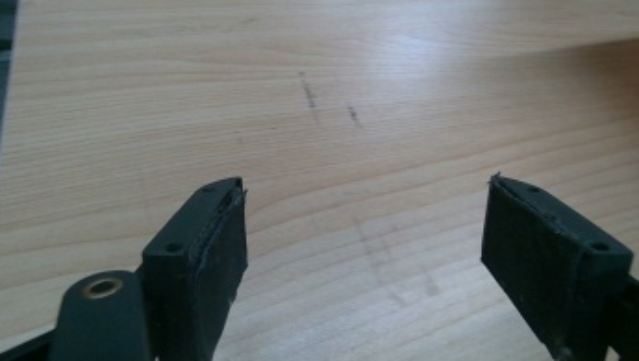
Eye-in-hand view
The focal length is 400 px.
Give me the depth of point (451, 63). Approx. 0.262 m
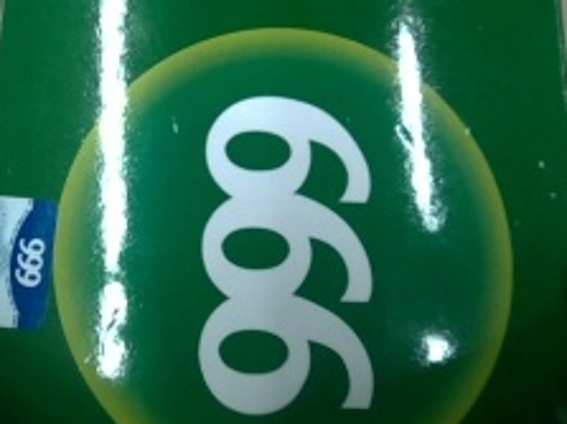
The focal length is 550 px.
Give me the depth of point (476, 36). Approx. 0.079 m
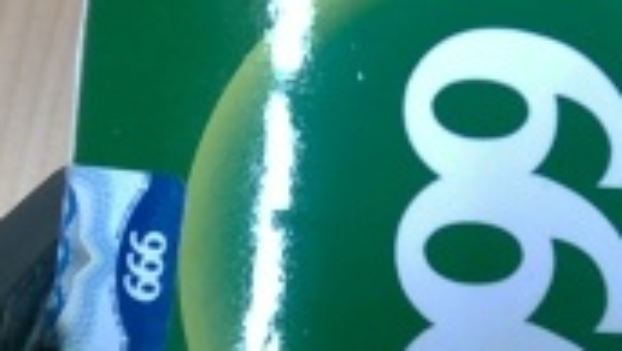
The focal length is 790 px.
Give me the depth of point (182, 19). Approx. 0.074 m
